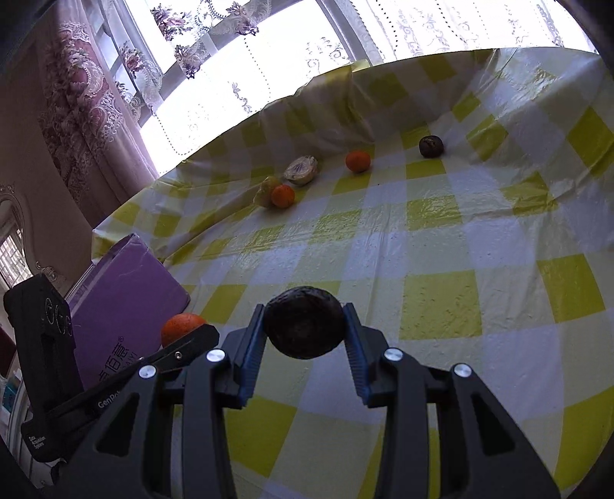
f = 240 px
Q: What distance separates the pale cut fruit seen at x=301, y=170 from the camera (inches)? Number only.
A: 16.4
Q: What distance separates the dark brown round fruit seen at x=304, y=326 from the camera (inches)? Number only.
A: 4.1
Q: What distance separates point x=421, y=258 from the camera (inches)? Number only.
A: 7.1
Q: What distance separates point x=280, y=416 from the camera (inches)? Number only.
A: 5.1
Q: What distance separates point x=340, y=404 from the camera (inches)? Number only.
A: 4.8
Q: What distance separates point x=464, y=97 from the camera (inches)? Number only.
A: 10.9
